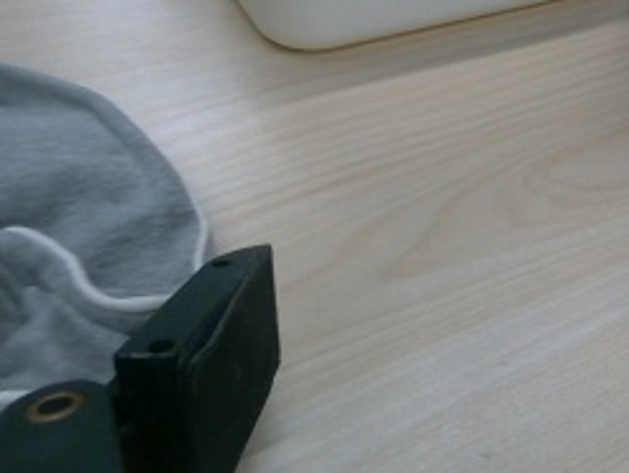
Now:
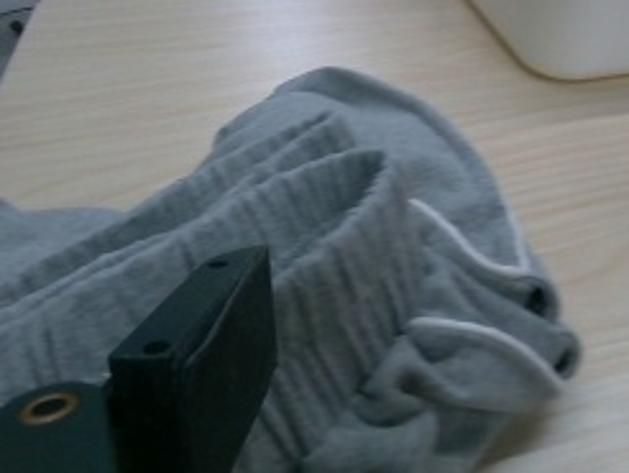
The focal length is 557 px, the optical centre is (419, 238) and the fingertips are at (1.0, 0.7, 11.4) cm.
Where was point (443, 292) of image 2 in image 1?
[29, 349]
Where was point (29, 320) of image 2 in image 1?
out of view
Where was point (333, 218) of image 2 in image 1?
out of view
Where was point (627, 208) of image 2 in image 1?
[366, 187]
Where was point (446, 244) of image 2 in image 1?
[61, 279]
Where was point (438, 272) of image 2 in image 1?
[32, 321]
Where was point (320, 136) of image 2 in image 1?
out of view
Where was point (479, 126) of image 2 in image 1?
[209, 113]
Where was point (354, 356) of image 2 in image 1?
out of view
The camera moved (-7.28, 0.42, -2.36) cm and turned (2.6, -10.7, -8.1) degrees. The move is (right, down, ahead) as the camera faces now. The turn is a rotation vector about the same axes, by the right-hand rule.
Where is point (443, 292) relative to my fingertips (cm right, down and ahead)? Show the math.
In image 1: (29, 349)
Lens distortion: small
With the camera's turn undone = (29, 349) rotated by (-2.6, 10.7, 8.1) degrees = (153, 319)
Parallax in x = 153 - 443 = -290 px
Pixels from centre = 153 - 419 = -266 px
Depth = (focal length · move right - pixels from centre · move ahead) / parallax = (557 · (-7.28) - (-266) · (-2.36)) / (-290) = (-4054.96 - 627.76) / (-290) = -4682.72 / (-290) = 16.1 cm
Right of the camera = (x - centre x) · depth / focal length = (443 - 419) · 16.1 / 557 = 0.7 cm
Down from the camera = (y - centre y) · depth / focal length = (292 - 238) · 16.1 / 557 = 1.6 cm
Offset = (right, down, depth) - fingertips = (0.7, 1.6, 16.1) - (1.0, 0.7, 11.4) = (-0.3, 0.9, 4.7) cm
Between the fingers? no
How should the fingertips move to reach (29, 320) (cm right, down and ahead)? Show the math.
In image 1: out of view, so can't triangulate
Depth by eye ≈ 12.4 cm
Right of the camera = (x - centre x) · depth / focal length = (29 - 419) · 12.4 / 557 = -8.7 cm
Down from the camera = (y - centre y) · depth / focal length = (320 - 238) · 12.4 / 557 = 1.8 cm
Offset = (right, down, depth) - fingertips = (-8.7, 1.8, 12.4) - (1.0, 0.7, 11.4) = (-9.7, 1.1, 1.0) cm
Between the fingers? no
